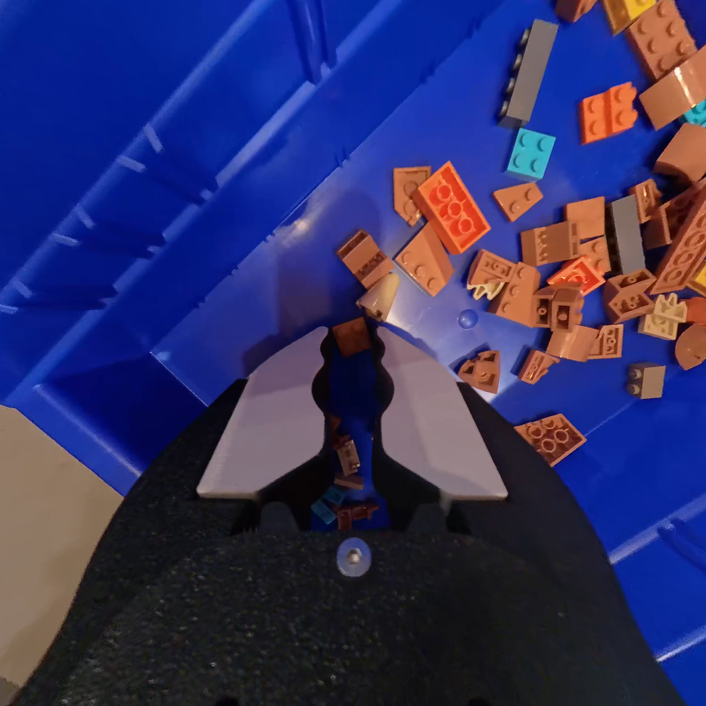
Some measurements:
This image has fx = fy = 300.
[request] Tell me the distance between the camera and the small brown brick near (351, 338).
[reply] ~137 mm.
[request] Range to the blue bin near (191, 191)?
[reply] ~80 mm.
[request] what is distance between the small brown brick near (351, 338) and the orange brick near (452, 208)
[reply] ~70 mm.
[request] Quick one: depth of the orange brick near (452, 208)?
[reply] ~125 mm.
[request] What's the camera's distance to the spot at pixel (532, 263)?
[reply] ~132 mm.
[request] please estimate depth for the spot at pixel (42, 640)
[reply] ~195 mm.
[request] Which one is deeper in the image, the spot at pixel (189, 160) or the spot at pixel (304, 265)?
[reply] The spot at pixel (304, 265).
